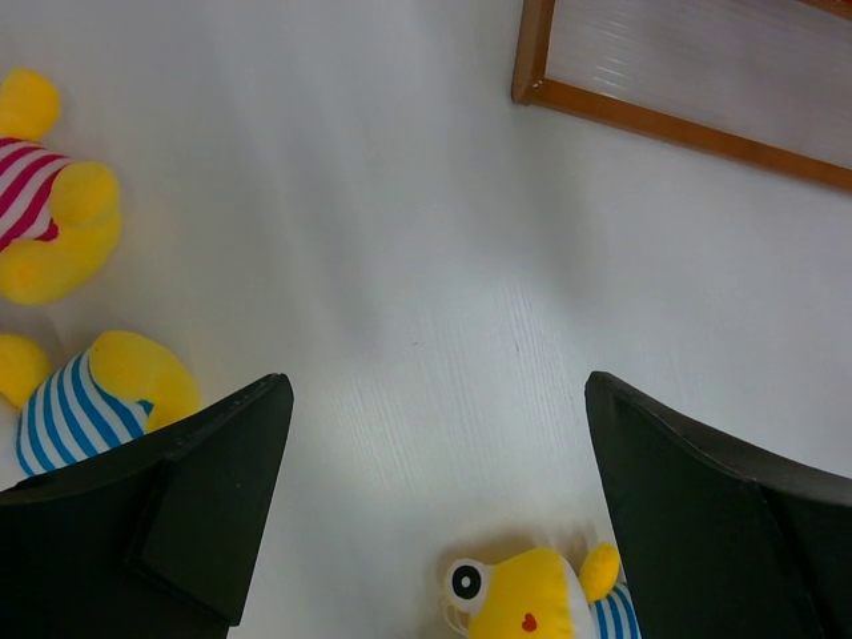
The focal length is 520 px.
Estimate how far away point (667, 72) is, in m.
0.46
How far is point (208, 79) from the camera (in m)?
0.37
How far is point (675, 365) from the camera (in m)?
0.47
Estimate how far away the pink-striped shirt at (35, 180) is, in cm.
30.1
